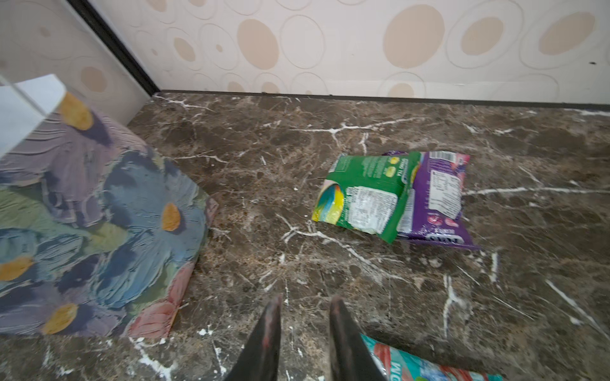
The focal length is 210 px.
Of the teal packet located at [401, 367] and the purple packet located at [430, 224], the object located farther from the end-effector's fingertips is the purple packet.
The position of the green packet located at [363, 196], relative to the teal packet located at [401, 367] in the camera's left/right, up/down and forward/back directions, is 19 millimeters left, 172 millimeters up and 83 millimeters forward.
